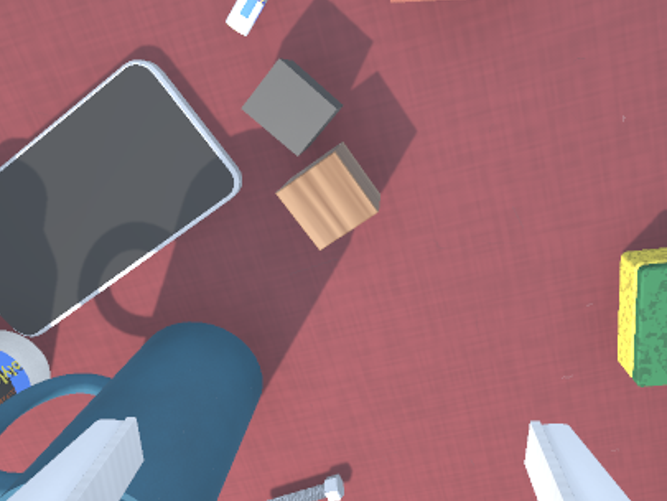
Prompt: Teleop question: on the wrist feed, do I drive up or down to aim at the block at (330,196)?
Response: Up

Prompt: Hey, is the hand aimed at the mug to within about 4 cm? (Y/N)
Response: N

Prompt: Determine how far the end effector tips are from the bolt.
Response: 21.0 cm

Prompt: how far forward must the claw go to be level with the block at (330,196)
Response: 10.8 cm

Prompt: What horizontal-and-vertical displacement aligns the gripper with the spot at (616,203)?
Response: Right: 13.0 cm and up: 2.1 cm

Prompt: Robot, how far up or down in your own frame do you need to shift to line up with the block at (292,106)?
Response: Up: 7.0 cm

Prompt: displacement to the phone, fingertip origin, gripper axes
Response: Left: 13.4 cm, up: 2.3 cm and forward: 13.6 cm

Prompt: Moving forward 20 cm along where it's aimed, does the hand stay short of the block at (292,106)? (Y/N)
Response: N

